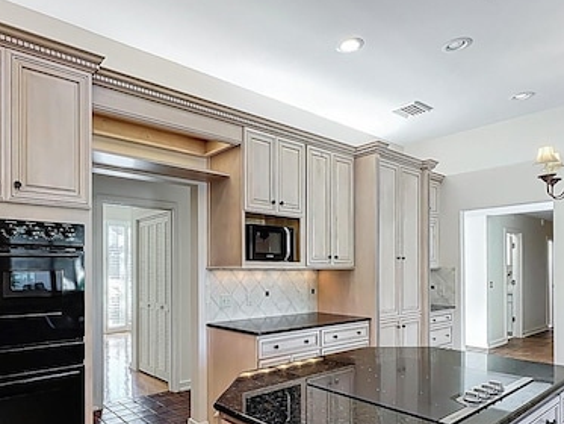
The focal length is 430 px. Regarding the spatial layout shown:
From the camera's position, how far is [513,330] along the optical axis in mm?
8463

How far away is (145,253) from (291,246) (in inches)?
91.7

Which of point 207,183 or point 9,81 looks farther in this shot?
point 207,183

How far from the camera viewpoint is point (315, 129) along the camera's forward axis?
491cm

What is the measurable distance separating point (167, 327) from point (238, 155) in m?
2.32

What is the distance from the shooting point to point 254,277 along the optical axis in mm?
3980

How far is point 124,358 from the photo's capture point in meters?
6.10

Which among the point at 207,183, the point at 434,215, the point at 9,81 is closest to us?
the point at 9,81

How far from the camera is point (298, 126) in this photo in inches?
185

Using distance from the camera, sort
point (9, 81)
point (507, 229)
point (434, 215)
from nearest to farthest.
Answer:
point (9, 81) < point (434, 215) < point (507, 229)

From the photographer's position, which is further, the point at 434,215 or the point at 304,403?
the point at 434,215

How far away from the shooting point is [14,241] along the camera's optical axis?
1.91 m

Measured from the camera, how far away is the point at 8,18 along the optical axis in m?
2.63

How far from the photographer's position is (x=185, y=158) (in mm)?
3417

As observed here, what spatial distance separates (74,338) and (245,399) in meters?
1.16

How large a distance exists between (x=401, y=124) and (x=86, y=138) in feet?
13.0

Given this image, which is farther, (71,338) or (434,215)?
(434,215)

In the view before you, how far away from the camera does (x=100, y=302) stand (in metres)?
3.73

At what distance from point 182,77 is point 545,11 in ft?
8.25

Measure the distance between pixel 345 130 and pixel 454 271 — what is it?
226cm

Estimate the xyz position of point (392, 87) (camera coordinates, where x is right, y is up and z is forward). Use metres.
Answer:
(0.96, 1.09, 4.26)

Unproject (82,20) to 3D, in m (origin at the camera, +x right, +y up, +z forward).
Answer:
(-1.36, 1.27, 2.89)

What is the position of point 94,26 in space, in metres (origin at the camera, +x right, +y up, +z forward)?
(-1.31, 1.26, 2.97)
